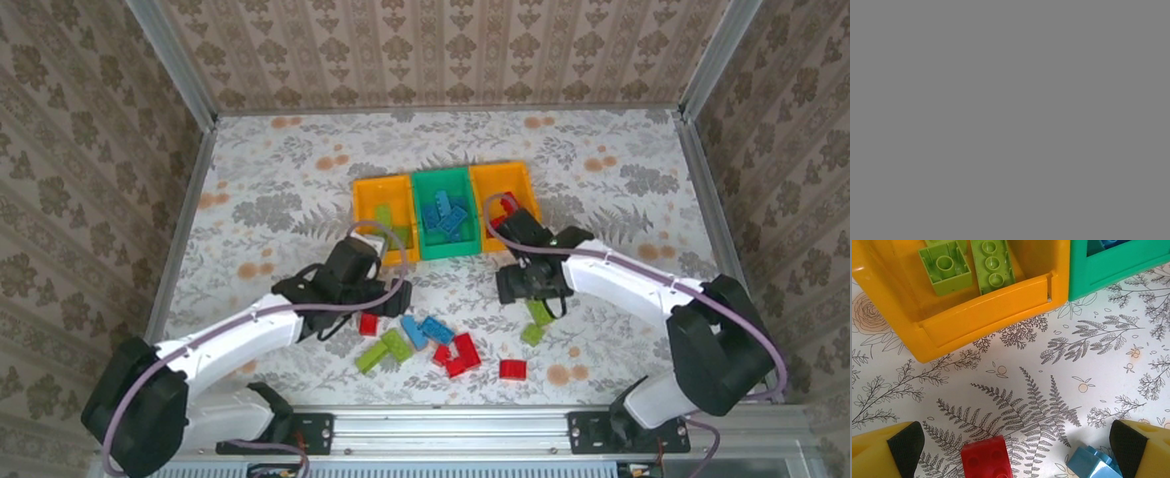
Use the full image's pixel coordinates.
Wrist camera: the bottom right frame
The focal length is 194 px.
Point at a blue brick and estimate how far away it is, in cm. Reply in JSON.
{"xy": [1093, 464], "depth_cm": 13.3}
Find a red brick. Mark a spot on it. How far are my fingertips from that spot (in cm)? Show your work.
Where the fingertips would meet: at (1016, 429), depth ≈ 9.4 cm
Red brick: at (986, 458), depth ≈ 13.2 cm
Forward = object depth - fingertip depth = 13.2 - 9.4 = 3.8 cm
Right of the fingertips ≈ -1.9 cm
Down from the fingertips ≈ 3.4 cm
Distance = √(forward² + right² + down²) = √(3.8² + (-1.9)² + 3.4²) = 5.4 cm
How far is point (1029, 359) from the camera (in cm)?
17.0
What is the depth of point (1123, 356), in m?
0.182
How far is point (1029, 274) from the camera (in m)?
0.170
